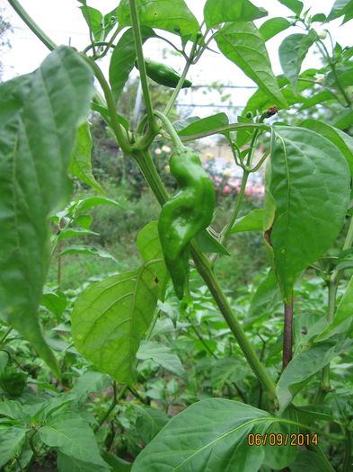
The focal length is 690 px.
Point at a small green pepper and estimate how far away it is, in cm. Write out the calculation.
Pixel: (185, 213)
Opposite edges: (178, 298), (192, 150)
Size in pixels = √((192 − 178)² + (298 − 150)²) = 149 px
Actual size ≈ 7.6 cm
Distance = focal length × actual size / size in pixels = 690 × 7.6 / 149 = 35.2 cm
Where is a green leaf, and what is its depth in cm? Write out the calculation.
Pixel: (305, 200)
Opposite edges: (289, 302), (311, 131)
Size in pixels = √((311 − 289)² + (302 − 131)²) = 172 px
Actual size ≈ 9.0 cm
Distance = focal length × actual size / size in pixels = 690 × 9.0 / 172 = 36.1 cm
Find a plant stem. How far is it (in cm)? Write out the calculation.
Pixel: (210, 279)
Opposite edges: (138, 151), (275, 401)
Size in pixels = √((275 − 138)² + (401 − 151)²) = 285 px
Actual size ≈ 17.1 cm
Distance = focal length × actual size / size in pixels = 690 × 17.1 / 285 = 41.4 cm
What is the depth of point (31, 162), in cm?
26.9
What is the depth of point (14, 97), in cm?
29.0
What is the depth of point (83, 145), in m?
0.39
